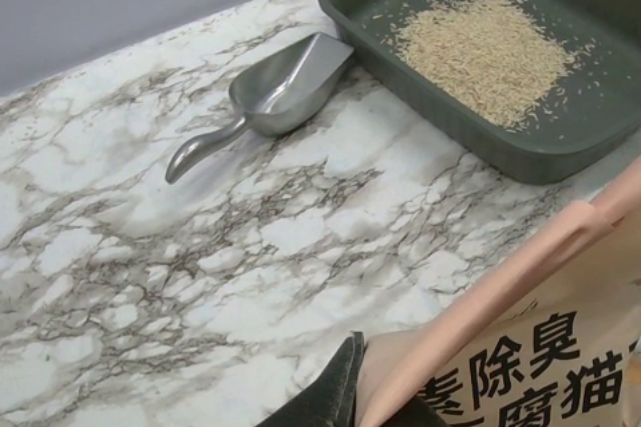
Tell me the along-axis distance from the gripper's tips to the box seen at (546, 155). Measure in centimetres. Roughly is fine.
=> Around 26 centimetres
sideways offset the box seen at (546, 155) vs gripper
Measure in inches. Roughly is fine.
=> Right by 5 inches
